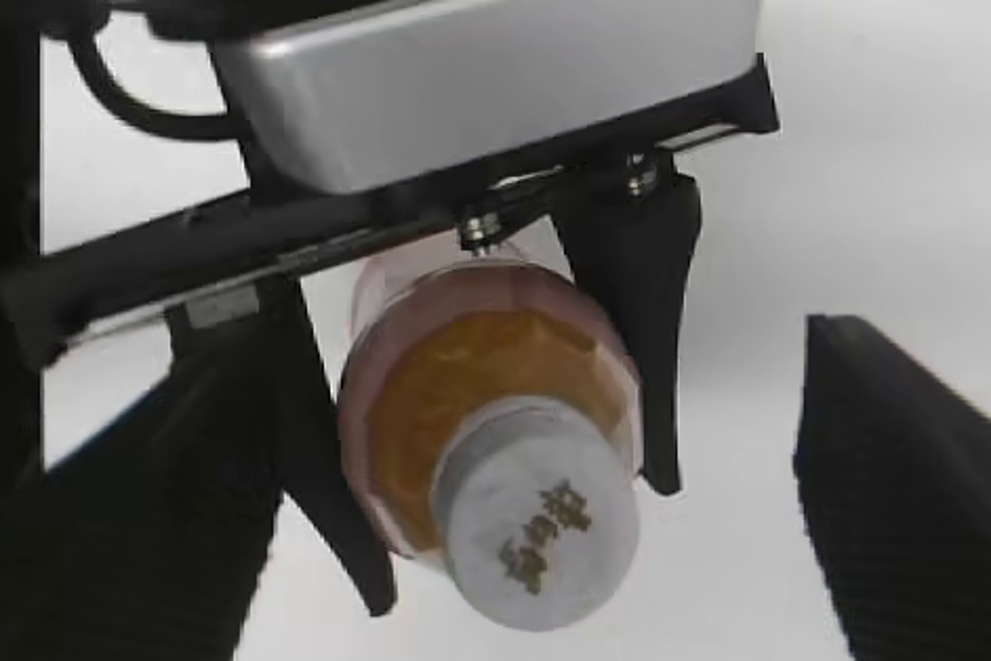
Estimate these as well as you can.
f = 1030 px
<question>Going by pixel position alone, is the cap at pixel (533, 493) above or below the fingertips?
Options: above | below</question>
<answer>below</answer>
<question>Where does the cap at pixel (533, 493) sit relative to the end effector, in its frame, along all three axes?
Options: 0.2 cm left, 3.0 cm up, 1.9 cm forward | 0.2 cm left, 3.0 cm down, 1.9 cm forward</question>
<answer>0.2 cm left, 3.0 cm down, 1.9 cm forward</answer>
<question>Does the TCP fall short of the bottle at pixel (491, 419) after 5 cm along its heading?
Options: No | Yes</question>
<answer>No</answer>
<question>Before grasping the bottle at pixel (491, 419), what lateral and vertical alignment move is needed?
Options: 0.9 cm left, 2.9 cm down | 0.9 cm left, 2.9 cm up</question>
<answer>0.9 cm left, 2.9 cm down</answer>
